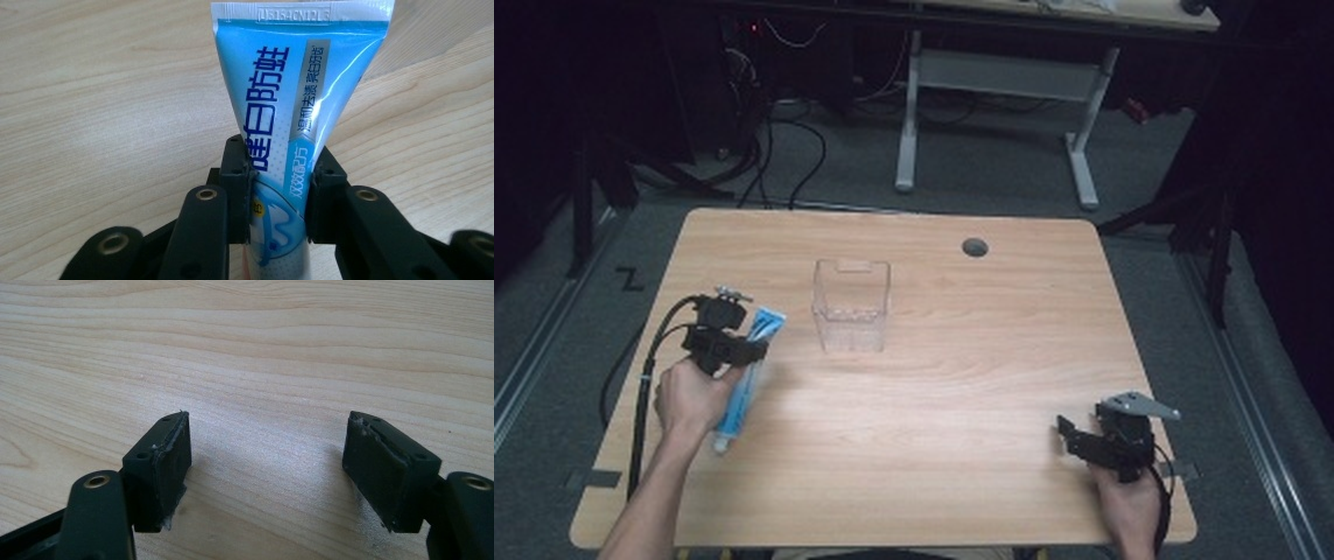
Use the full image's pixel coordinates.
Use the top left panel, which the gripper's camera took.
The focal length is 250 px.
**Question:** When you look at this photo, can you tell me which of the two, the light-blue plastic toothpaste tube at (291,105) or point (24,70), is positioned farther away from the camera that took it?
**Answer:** point (24,70)

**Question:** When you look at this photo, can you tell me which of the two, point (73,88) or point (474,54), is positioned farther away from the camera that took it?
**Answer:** point (474,54)

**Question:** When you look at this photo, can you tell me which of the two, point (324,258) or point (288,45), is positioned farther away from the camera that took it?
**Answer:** point (324,258)

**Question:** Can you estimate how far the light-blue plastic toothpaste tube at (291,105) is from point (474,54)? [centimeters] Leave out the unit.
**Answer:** 21.6

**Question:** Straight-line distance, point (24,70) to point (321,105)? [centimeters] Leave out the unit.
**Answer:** 19.9

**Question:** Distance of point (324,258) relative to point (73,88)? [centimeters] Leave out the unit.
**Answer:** 19.7

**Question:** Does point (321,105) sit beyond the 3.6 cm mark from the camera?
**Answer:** yep

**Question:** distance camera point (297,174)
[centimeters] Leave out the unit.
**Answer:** 8.2

